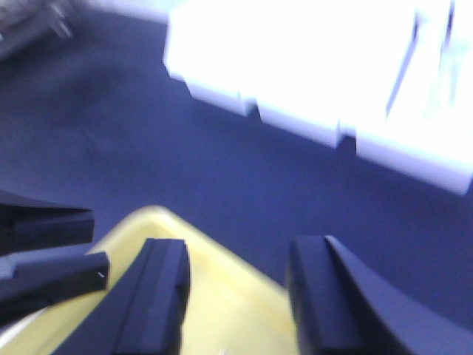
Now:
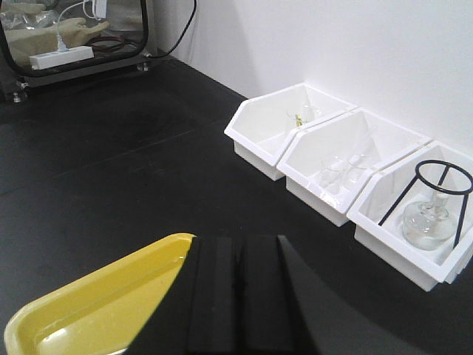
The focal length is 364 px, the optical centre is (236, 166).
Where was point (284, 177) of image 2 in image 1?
[255, 108]
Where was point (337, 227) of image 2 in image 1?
[333, 149]
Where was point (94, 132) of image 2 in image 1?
[21, 120]
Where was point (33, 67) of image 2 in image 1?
out of view
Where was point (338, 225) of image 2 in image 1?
[334, 146]
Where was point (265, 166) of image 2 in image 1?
[230, 103]
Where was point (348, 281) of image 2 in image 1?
[362, 210]
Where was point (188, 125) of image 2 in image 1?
[131, 81]
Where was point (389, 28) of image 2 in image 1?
out of view
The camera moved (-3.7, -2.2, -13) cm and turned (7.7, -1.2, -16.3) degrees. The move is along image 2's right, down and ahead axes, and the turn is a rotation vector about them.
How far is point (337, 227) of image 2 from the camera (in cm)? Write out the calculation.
In image 1: (333, 149)
Lens distortion: small
Without the rotation = (333, 149) rotated by (-7.7, 1.2, 16.3) degrees = (336, 227)
Parallax in x = 336 - 337 = -1 px, too small to triangulate
Estimated depth ≈ 62.6 cm
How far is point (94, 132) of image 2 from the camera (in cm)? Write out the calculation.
In image 1: (21, 120)
Lens distortion: small
Without the rotation = (21, 120) rotated by (-7.7, 1.2, 16.3) degrees = (49, 113)
Parallax in x = 49 - 94 = -45 px
Pixels from centre = 49 - 236 = -187 px
Depth = (focal length * move right - pixels from centre * move ahead) / parallax = (364 * (-3.7) - (-187) * (-13)) / (-45) = (-1346.8 - 2431) / (-45) = -3777.8 / (-45) = 84.0 cm
